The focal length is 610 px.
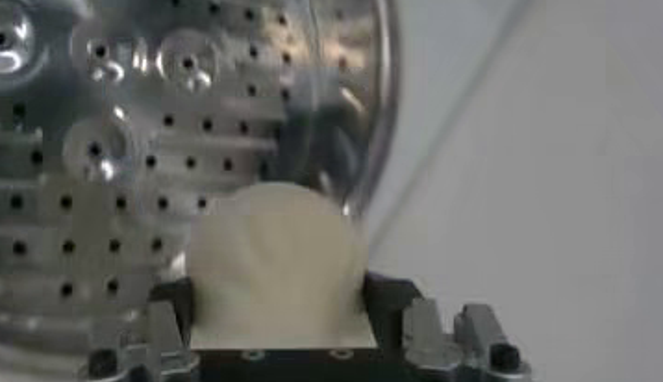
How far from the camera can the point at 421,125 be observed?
2.164 ft

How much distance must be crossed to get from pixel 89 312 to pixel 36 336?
0.047 meters

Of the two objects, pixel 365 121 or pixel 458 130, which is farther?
pixel 458 130

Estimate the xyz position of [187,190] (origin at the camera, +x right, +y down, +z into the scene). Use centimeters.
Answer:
(-8.3, -0.1, 34.3)

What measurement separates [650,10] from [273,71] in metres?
0.433

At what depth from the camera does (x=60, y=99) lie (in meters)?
0.297

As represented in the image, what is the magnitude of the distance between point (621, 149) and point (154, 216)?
38.9 centimetres

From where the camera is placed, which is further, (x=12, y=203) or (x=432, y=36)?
(x=432, y=36)

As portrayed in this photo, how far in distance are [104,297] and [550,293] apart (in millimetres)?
322

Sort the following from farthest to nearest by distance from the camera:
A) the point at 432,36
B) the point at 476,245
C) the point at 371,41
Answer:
1. the point at 432,36
2. the point at 476,245
3. the point at 371,41

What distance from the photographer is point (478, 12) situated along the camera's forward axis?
709 mm

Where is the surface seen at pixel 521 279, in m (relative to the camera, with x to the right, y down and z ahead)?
(0.145, 0.067, 0.500)

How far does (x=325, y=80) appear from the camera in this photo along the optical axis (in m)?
0.377

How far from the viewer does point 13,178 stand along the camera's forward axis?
0.944 ft

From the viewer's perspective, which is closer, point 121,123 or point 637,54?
point 121,123

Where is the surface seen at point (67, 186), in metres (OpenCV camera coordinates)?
(-0.138, -0.002, 0.305)

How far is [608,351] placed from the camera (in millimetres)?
423

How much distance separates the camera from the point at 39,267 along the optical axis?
300mm

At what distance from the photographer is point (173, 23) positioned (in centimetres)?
33.3

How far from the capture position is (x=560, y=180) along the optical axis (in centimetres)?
54.3

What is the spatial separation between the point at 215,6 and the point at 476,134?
37.2 centimetres

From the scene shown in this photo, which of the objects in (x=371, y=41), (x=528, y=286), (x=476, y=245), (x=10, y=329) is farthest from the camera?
(x=476, y=245)

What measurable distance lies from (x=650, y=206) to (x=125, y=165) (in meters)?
0.378
